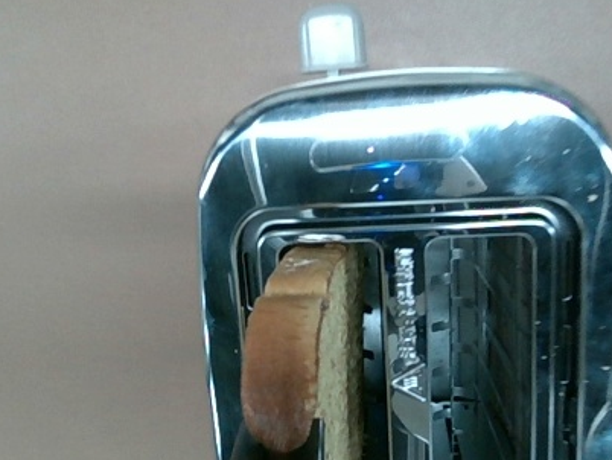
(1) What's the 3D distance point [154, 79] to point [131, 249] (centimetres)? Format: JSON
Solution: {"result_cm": 11.6}
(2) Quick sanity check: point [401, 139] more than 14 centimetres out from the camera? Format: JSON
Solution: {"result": true}
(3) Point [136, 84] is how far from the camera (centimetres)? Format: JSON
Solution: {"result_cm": 39.0}
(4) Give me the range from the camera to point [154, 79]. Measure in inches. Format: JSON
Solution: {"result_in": 15.3}
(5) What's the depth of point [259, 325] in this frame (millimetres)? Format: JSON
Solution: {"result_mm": 149}
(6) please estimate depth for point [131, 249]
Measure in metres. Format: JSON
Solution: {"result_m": 0.413}
